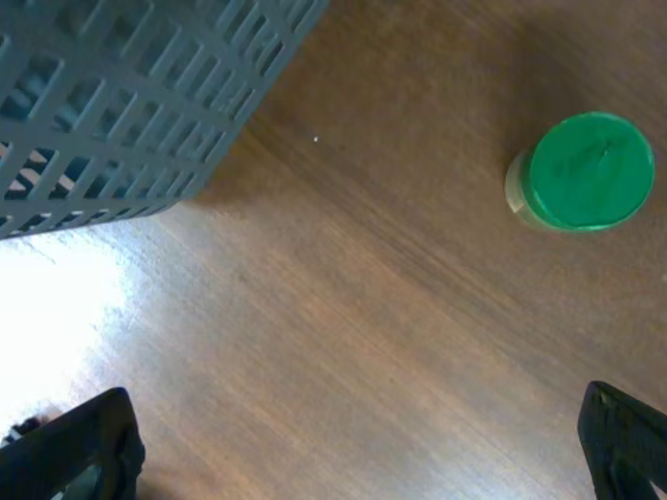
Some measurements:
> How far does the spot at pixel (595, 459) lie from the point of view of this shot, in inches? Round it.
about 3 in
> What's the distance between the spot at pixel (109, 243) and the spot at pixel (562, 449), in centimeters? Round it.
about 41 cm
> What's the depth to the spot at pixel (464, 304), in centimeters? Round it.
about 34 cm
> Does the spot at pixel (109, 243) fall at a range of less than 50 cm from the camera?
yes
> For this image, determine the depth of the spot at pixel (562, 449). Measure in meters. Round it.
about 0.33 m
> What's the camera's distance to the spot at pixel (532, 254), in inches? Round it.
about 13 in
